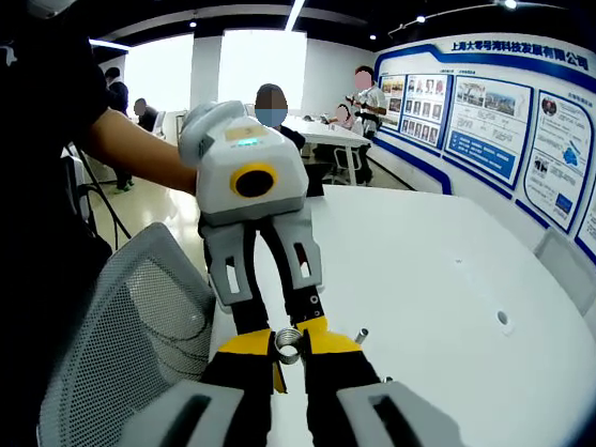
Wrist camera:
Input: Which is farther from the spot the photo was taken from, the surface at x=144, y=241 or the surface at x=131, y=106?
Output: the surface at x=131, y=106
Input: Tell me the distance between the camera and the surface at x=398, y=133.
Output: 350 cm
Input: In terms of distance to the camera, which is greater: the surface at x=296, y=345 or the surface at x=437, y=75?
Output: the surface at x=437, y=75
Input: I want the one farther from the camera, the surface at x=372, y=210 or the surface at x=394, y=73.
Output: the surface at x=394, y=73
Input: In the actual world, the surface at x=437, y=75 is how far from the surface at x=131, y=106?
Output: 571 cm
Input: Next, the distance between the surface at x=372, y=210 and the surface at x=144, y=241.
Output: 65 cm
Input: Judging from the image, how far is the surface at x=394, y=73 from the surface at x=296, y=345?
Output: 461 cm
